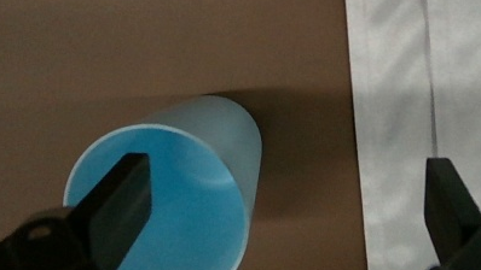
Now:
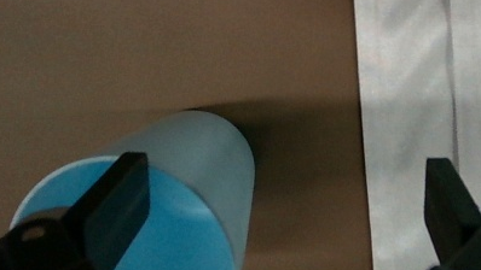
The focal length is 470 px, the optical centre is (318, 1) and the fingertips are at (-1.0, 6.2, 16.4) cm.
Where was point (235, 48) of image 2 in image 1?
[244, 42]
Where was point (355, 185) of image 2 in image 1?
[348, 158]
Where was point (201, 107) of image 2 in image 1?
[215, 93]
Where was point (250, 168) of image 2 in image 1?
[258, 144]
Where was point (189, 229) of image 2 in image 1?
[210, 199]
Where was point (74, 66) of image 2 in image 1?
[105, 58]
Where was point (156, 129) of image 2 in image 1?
[176, 112]
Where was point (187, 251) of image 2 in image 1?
[209, 220]
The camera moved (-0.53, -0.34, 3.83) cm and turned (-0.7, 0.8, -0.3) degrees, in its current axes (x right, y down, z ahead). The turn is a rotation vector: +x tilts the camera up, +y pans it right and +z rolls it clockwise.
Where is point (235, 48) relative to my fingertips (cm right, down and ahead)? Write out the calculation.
In image 1: (244, 42)
Lens distortion: small, but the parallax is too slight for a reliable depth
Depth by eye ≈ 22.3 cm
Right of the camera = (x − centre x) × depth / focal length = (235 − 318) × 22.3 / 470 = -3.9 cm
Down from the camera = (y − centre y) × depth / focal length = (48 − 1) × 22.3 / 470 = 2.2 cm
From the fingertips = (right, down, depth) − fingertips = (-3.9, 2.2, 22.3) − (-1.0, 6.2, 16.4) = (-2.9, -4.0, 5.9) cm
Between the fingers? no
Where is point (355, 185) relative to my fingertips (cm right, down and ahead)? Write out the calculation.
In image 1: (348, 158)
Lens distortion: small
With the camera's turn undone = (348, 158) rotated by (0.7, -0.8, 0.3) degrees = (341, 152)
Parallax in y = 152 − 185 = -33 px
Pixels from centre = 152 − 1 = 151 px
Depth = (focal length × move down − pixels from centre × move ahead) / parallax = (470 × (-0.34) − 151 × 3.83) / (-33) = (-159.8 − 578.33) / (-33) = -738.13 / (-33) = 22.4 cm
Right of the camera = (x − centre x) × depth / focal length = (355 − 318) × 22.4 / 470 = 1.8 cm
Down from the camera = (y − centre y) × depth / focal length = (185 − 1) × 22.4 / 470 = 8.8 cm
From the fingertips = (right, down, depth) − fingertips = (1.8, 8.8, 22.4) − (-1.0, 6.2, 16.4) = (2.8, 2.6, 6.0) cm
Between the fingers? no
